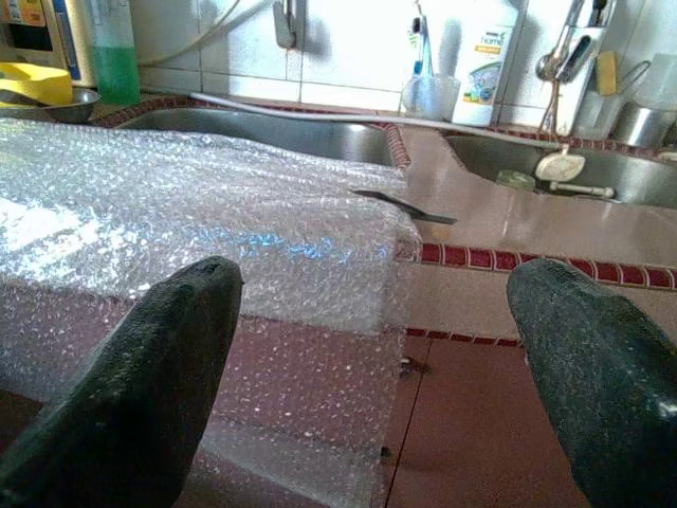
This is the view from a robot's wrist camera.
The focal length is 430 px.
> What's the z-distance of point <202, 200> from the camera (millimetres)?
321
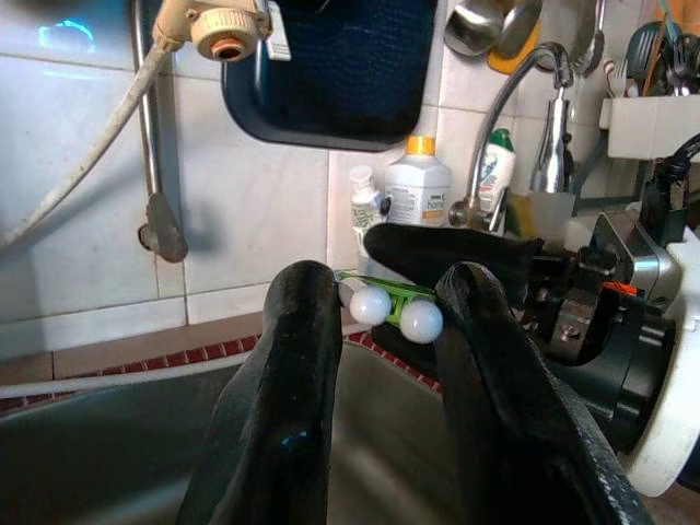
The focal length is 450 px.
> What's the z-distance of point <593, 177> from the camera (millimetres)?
847
